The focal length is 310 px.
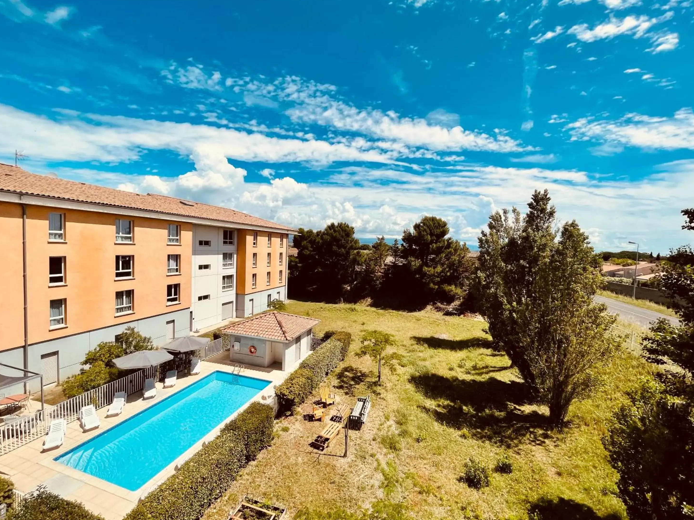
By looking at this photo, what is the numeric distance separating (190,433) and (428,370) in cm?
1561

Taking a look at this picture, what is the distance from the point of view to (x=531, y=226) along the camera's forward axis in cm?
2220

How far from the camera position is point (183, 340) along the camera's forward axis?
19.9 metres

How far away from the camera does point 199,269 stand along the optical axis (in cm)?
2919

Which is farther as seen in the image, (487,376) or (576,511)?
(487,376)

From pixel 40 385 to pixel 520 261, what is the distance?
30.2 m

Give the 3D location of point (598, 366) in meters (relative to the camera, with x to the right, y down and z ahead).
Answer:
(11.89, 5.08, 14.60)

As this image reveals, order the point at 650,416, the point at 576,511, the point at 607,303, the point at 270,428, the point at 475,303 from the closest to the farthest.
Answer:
the point at 650,416 < the point at 576,511 < the point at 270,428 < the point at 475,303 < the point at 607,303

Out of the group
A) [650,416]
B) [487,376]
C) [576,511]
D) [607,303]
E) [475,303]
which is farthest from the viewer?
[607,303]

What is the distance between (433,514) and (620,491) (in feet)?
18.2

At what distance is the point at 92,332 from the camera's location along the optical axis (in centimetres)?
1922

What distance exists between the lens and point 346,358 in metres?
24.7

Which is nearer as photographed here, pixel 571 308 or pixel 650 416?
pixel 650 416

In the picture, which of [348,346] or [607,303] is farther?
[607,303]

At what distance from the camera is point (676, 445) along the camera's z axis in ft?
24.7

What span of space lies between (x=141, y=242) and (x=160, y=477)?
16611 millimetres

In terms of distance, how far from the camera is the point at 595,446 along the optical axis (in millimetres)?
13970

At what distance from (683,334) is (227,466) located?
45.7 feet

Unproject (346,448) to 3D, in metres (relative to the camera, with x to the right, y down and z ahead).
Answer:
(-0.02, 8.06, 13.07)

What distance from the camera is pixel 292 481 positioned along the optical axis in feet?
37.4

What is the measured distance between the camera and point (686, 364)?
7058 mm

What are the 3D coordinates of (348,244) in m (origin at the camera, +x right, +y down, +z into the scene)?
(0.30, -2.36, 48.46)

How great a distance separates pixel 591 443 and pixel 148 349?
82.5 feet
